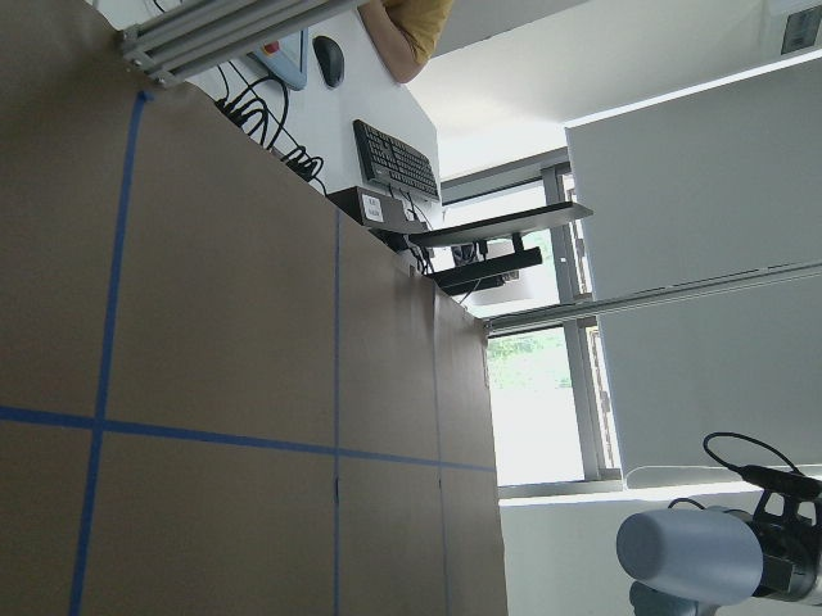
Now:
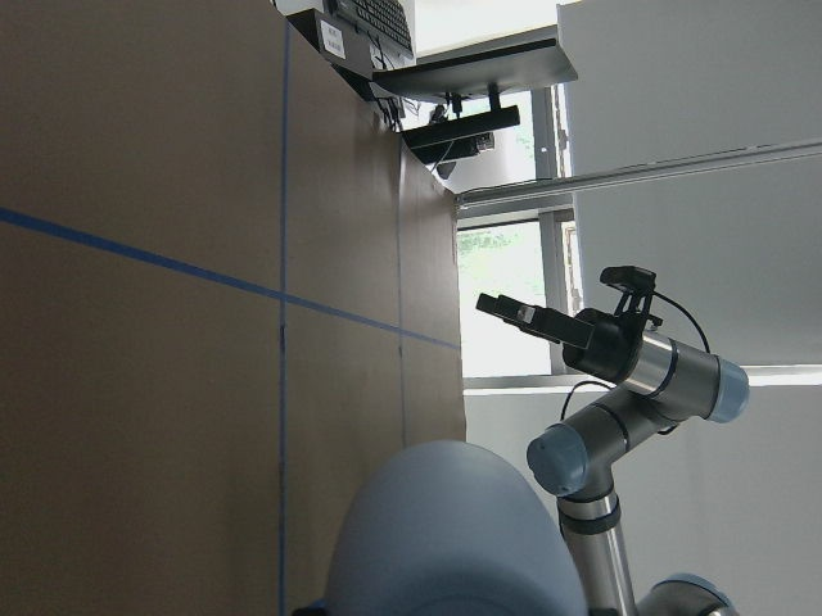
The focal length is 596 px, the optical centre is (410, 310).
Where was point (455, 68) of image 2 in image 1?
[483, 227]
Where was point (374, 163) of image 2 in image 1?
[411, 310]
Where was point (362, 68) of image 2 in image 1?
[398, 225]
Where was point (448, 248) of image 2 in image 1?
[480, 374]
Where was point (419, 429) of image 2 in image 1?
[460, 560]
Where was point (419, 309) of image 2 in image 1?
[455, 439]
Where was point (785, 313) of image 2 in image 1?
[817, 418]
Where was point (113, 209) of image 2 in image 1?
[204, 402]
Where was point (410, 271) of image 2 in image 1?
[446, 403]
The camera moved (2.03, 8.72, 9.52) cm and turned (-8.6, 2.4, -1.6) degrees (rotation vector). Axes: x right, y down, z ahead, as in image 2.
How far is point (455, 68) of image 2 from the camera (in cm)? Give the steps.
Match in image 1: (483, 227)
Lens distortion: small
With the camera's turn undone = (483, 227) rotated by (8.6, -2.4, 1.6) degrees = (463, 136)
Shift in y = 136 - 68 = 68 px
Pixels from centre = 136 - 310 = -174 px
Depth = (focal length · move down - pixels from centre · move ahead) / shift = (596 · 8.72 - (-174) · 9.52) / 68 = (5197.12 - (-1656.48)) / 68 = 6853.6 / 68 = 100.8 cm
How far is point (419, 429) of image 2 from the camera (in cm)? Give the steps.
Match in image 1: (460, 560)
Lens distortion: small
With the camera's turn undone = (460, 560) rotated by (8.6, -2.4, 1.6) degrees = (428, 461)
Shift in y = 461 - 429 = 32 px
Pixels from centre = 461 - 310 = 151 px
Depth = (focal length · move down - pixels from centre · move ahead) / shift = (596 · 8.72 - 151 · 9.52) / 32 = (5197.12 - 1437.52) / 32 = 3759.6 / 32 = 117.5 cm
